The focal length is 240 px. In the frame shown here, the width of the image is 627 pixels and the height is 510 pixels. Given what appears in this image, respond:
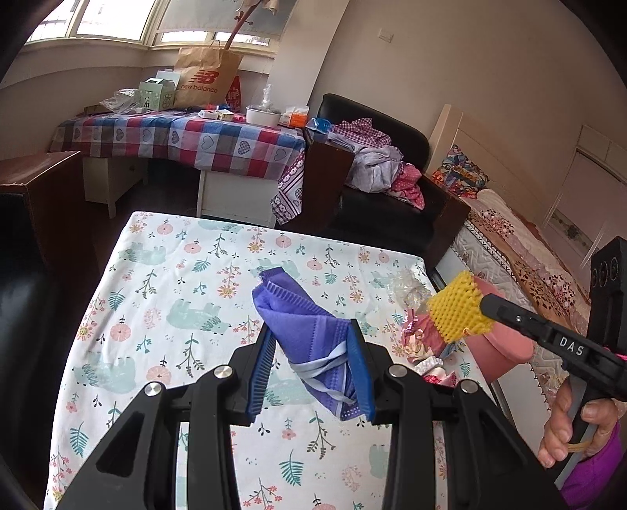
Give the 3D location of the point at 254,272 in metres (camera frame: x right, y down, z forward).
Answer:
(-0.073, 0.008, 0.302)

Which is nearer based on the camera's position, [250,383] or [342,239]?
[250,383]

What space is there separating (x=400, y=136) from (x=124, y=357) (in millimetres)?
1661

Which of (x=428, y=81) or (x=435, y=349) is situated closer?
(x=435, y=349)

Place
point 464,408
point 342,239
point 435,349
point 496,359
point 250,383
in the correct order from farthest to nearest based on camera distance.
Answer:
point 342,239
point 496,359
point 435,349
point 250,383
point 464,408

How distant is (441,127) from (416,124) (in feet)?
0.623

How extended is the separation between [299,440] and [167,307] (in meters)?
0.183

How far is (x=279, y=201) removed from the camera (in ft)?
3.188

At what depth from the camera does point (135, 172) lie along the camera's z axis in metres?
1.051

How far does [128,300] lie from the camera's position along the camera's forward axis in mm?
202

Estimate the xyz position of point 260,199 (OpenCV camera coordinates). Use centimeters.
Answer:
(-22.7, -29.6, 101.5)

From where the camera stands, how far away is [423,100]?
1.300 meters

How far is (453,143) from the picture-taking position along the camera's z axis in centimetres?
138.0

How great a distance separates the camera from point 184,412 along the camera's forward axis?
6.4cm

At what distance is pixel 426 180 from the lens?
1.219 metres

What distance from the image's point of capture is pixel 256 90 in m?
1.218

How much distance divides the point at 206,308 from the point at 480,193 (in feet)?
5.925
